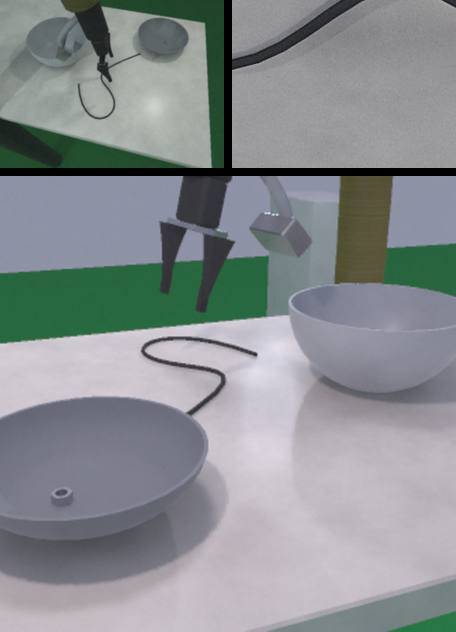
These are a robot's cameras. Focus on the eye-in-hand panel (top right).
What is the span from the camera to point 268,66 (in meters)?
0.177

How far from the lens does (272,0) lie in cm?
15.1

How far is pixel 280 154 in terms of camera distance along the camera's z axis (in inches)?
9.09

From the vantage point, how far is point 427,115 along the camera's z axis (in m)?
0.194

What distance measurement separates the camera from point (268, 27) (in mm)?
160

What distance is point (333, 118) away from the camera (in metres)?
0.202

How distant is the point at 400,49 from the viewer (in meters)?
0.163

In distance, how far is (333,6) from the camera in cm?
14.6

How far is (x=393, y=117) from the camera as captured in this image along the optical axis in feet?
0.647
